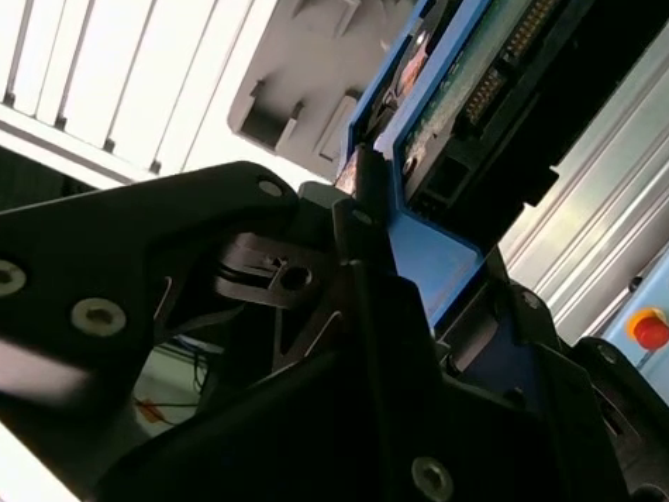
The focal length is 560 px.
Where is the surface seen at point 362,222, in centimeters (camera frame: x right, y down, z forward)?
(0.6, -0.6, 11.3)

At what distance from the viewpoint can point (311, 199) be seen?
0.404 ft

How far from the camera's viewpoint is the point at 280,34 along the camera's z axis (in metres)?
0.412

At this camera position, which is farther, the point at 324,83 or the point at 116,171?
the point at 116,171

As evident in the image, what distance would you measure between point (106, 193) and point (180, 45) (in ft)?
1.231

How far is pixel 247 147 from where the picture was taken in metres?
0.464

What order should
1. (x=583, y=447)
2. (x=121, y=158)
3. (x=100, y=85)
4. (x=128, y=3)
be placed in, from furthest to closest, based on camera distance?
(x=121, y=158) → (x=100, y=85) → (x=128, y=3) → (x=583, y=447)

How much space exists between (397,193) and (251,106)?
294 mm

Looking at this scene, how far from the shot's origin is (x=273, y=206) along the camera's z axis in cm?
10.6

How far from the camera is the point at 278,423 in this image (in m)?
0.070

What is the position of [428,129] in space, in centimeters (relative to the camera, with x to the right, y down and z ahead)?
(2.4, -3.1, 14.2)

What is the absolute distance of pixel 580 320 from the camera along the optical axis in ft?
1.767

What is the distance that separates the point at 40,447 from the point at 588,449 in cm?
7.4

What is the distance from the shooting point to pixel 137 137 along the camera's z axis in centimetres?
46.7

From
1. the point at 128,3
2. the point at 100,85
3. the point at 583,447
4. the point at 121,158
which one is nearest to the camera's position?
the point at 583,447

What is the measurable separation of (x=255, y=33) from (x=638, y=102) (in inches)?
11.98

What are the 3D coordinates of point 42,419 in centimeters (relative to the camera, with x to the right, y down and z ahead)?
(-3.5, 2.0, 6.9)

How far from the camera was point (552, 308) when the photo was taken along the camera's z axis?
0.532m

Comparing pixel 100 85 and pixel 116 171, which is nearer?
pixel 100 85

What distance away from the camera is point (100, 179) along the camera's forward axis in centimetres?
48.6

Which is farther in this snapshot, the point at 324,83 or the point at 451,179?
the point at 324,83

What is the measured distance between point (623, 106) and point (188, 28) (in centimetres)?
34.3

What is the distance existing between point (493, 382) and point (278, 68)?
0.363 metres
